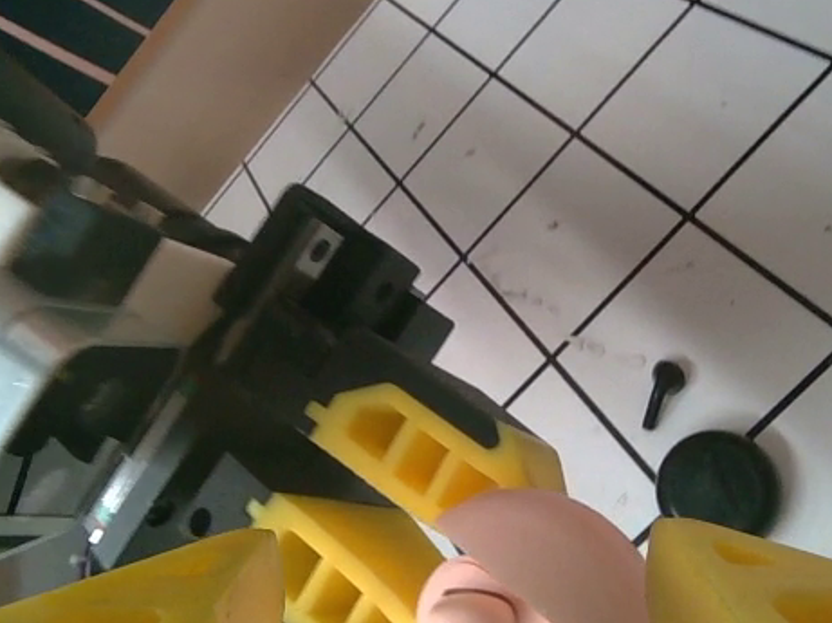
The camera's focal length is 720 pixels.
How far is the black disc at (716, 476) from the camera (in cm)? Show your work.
Physical span: about 4.6 cm
Endpoints: (661, 465), (781, 491)
Apparent span = sqrt((781 - 661)^2 + (491 - 465)^2) = 123 px
Distance from the camera = focal length * physical span / apparent span = 720 * 4.6 / 123 = 26.9 cm
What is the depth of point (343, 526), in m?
0.149
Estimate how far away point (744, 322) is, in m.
0.319
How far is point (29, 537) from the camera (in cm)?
11.8
